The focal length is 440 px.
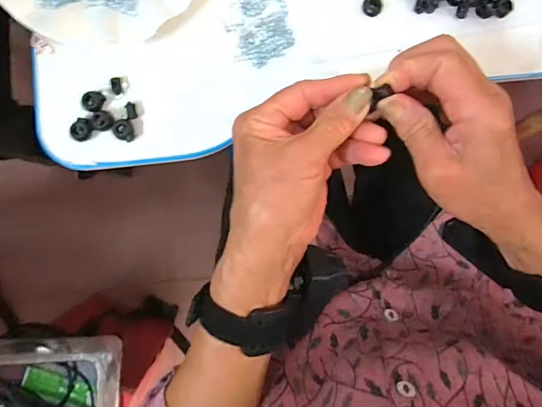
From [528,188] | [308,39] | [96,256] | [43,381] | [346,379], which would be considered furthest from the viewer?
[96,256]

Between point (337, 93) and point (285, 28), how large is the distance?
0.131 m

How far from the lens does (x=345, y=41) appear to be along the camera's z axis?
0.373m

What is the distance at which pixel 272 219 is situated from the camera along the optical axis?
26.3 centimetres

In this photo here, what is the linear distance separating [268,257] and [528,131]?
82.6 cm

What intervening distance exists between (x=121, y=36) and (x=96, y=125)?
0.254 ft

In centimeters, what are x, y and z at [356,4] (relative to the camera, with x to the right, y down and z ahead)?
(7.7, -17.7, 37.2)

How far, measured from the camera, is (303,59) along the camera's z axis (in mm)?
378

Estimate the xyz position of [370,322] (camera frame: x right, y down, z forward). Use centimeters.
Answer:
(8.6, 9.9, 40.0)

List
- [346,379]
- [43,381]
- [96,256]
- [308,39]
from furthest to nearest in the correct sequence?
[96,256] > [43,381] > [308,39] > [346,379]

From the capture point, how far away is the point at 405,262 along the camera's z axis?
0.474 m

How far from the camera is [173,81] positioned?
14.68 inches

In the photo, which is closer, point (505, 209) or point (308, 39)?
point (505, 209)

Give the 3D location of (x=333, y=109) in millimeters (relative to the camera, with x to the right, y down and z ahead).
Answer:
(40, -60, 275)

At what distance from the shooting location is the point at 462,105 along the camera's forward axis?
9.87 inches

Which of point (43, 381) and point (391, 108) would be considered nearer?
point (391, 108)

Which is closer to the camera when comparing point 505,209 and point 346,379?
point 505,209

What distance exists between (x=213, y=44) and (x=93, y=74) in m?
0.103

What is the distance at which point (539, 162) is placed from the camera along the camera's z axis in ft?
4.432

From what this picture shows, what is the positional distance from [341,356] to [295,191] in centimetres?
17.1

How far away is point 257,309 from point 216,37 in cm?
22.9

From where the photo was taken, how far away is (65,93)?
0.362m

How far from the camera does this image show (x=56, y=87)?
36.1 cm
